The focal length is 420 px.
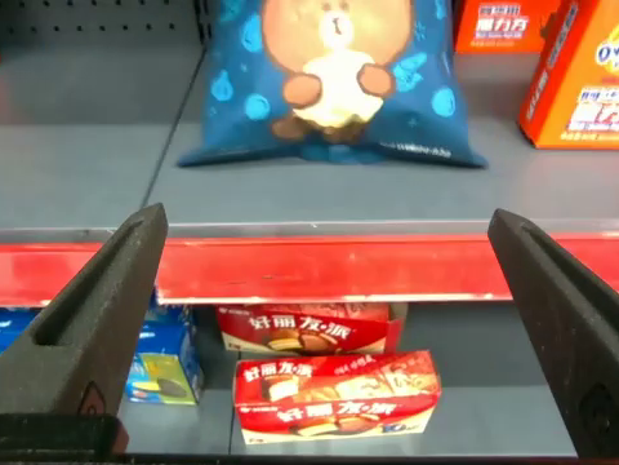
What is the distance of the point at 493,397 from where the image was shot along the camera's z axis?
1.743 ft

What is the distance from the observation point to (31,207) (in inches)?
10.14

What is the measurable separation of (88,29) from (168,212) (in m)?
0.316

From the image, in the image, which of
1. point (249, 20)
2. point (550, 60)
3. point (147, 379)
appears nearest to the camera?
point (249, 20)

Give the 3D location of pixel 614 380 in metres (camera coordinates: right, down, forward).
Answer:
(0.054, 0.026, 0.075)

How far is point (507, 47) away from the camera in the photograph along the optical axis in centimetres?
40.8

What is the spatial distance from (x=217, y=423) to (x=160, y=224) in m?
0.454

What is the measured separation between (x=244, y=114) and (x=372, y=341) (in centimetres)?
34.5

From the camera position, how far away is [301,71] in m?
0.236

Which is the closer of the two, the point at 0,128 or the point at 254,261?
the point at 254,261

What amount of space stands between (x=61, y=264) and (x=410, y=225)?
204 mm

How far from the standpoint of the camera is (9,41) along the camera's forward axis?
44.1 centimetres

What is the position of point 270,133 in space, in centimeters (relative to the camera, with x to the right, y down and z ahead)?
(-2.4, -5.9, 25.3)

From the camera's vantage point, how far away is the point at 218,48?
0.257 meters

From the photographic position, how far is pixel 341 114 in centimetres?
24.5

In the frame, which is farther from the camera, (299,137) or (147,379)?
(147,379)

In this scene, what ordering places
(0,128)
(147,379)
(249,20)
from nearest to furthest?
(249,20)
(0,128)
(147,379)

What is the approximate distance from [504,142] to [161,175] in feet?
0.789

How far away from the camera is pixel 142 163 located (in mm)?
291

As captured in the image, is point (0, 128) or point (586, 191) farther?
point (0, 128)

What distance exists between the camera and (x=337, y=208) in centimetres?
25.0

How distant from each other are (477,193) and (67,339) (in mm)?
239

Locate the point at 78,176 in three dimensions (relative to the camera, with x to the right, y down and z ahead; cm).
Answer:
(-15.7, -3.8, 28.1)
